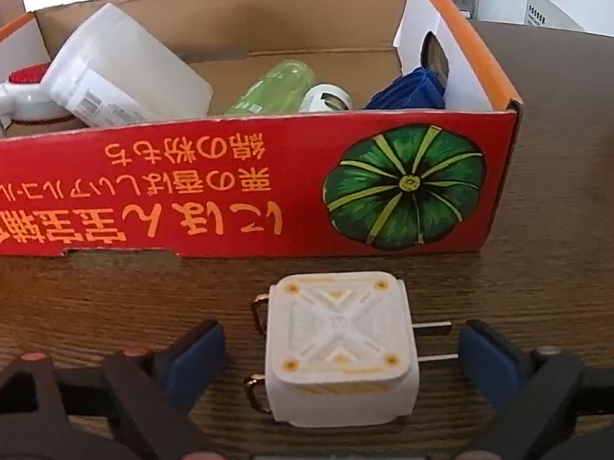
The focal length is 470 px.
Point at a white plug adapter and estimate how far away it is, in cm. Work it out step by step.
Position in the image: (341, 350)
Endpoints: (265, 353), (416, 345)
Span in pixels = √((416 - 265)² + (353 - 345)²) = 151 px
Physical span ≈ 4.2 cm
Depth = focal length · physical span / span in pixels = 470 · 4.2 / 151 = 13.1 cm
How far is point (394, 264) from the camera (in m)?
0.192
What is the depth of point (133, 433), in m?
0.069
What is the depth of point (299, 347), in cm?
12.7
